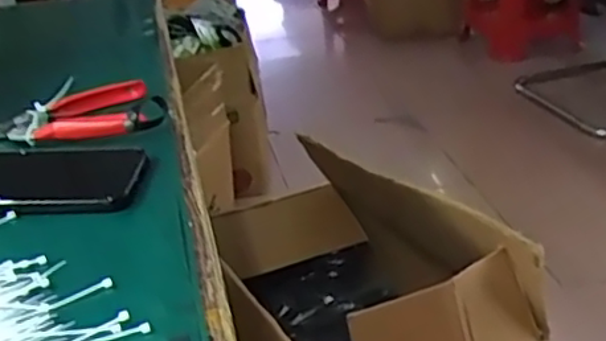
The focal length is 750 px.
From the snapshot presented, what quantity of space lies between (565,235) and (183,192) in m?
1.466

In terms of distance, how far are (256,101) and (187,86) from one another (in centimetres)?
28.1

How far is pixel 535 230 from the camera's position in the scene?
1874 millimetres

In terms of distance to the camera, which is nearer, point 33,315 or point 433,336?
point 33,315

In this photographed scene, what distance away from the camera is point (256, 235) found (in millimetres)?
1326

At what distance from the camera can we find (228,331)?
377 mm

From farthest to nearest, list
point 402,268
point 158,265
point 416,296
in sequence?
point 402,268
point 416,296
point 158,265

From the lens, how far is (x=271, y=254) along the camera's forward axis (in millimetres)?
1321

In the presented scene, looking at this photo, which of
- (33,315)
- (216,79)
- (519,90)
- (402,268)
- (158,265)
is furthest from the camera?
(519,90)

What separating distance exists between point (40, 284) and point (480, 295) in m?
0.668

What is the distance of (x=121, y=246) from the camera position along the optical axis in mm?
446

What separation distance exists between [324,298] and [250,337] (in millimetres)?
386

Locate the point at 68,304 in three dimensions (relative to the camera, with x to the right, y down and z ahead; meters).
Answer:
(-0.124, 0.071, 0.393)

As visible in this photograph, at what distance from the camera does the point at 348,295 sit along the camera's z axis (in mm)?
1375

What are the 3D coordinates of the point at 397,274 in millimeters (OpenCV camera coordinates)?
(174, 191, 1390)

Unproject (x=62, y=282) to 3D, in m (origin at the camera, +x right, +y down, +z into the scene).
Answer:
(-0.134, 0.063, 0.415)

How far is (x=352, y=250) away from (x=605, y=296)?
2.314 feet

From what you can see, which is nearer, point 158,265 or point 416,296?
point 158,265

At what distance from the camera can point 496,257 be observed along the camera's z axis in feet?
3.297

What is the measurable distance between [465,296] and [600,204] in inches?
44.78

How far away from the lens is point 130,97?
0.644 meters

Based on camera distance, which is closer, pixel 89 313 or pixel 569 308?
pixel 89 313

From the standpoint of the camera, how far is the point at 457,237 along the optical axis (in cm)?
136.6
